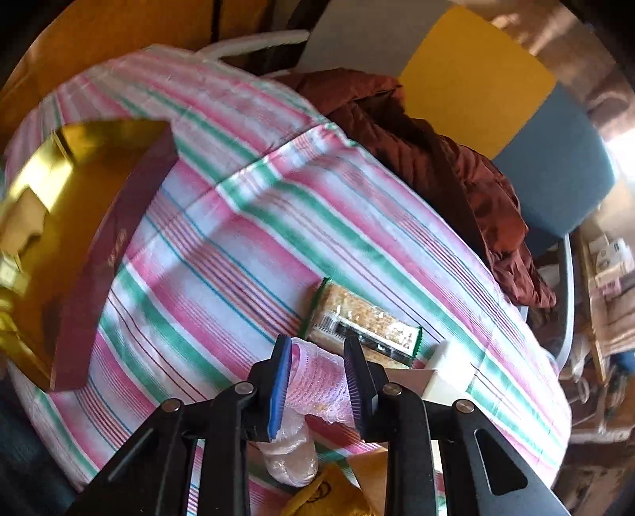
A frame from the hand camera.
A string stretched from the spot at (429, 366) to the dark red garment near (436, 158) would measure 0.315 m.
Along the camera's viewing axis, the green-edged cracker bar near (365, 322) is 0.198 m out.
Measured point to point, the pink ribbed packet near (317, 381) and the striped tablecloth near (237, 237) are 0.146 m apart.
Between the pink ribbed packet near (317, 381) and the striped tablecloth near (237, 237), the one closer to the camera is the pink ribbed packet.
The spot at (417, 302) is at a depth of 0.239 m.
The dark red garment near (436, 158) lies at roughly 0.327 m from the camera.
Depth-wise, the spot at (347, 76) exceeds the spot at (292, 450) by 0.200 m.
